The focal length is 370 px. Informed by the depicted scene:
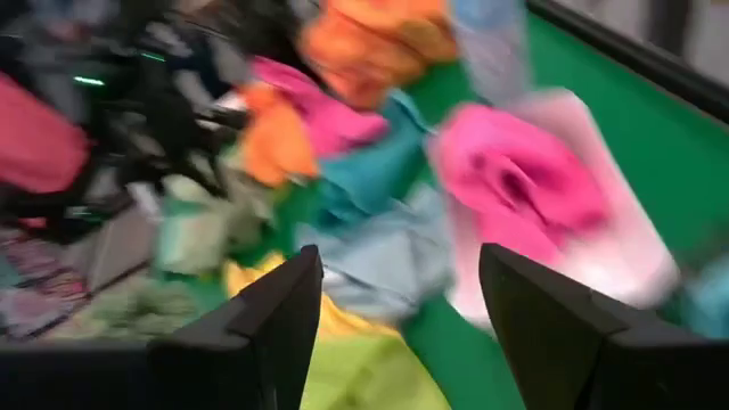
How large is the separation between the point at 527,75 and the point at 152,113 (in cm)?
41.9

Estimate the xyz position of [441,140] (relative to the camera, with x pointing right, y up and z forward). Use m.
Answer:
(0.076, 0.061, 0.359)

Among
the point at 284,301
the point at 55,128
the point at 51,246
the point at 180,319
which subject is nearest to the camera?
the point at 284,301

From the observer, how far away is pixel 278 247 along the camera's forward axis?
501 millimetres

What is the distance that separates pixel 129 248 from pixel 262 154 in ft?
7.14

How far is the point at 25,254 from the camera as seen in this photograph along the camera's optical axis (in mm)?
2133

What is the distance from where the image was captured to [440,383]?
12.40 inches

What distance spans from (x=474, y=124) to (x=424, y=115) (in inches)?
8.06

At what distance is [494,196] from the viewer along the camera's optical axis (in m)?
0.31

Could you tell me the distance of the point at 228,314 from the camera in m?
0.07

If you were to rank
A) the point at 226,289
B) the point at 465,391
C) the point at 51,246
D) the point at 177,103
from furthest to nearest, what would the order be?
1. the point at 51,246
2. the point at 226,289
3. the point at 177,103
4. the point at 465,391

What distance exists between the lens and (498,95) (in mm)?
377

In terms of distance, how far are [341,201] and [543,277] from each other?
0.35 metres

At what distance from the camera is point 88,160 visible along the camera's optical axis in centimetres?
296.0

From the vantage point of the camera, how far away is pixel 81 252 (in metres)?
2.57

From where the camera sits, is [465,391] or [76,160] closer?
[465,391]

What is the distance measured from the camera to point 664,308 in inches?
8.30

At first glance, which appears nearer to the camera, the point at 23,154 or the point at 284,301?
the point at 284,301

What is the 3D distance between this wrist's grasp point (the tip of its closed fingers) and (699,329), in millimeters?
178

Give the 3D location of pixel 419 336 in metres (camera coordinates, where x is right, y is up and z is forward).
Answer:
(0.053, -0.126, 0.347)

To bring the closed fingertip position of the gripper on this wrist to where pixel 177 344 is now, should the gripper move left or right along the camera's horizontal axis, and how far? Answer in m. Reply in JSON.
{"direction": "left", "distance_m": 0.031}

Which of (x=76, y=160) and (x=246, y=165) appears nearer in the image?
(x=246, y=165)

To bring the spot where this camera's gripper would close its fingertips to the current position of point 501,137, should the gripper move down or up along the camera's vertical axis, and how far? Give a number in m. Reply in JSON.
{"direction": "up", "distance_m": 0.073}

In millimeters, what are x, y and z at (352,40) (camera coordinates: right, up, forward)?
(-15, 229, 517)

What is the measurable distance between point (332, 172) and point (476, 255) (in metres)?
0.19

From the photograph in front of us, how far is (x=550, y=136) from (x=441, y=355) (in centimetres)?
21.9

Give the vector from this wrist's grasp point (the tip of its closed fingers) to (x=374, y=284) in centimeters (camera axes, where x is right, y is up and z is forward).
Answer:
(0.0, -6.4, 26.5)
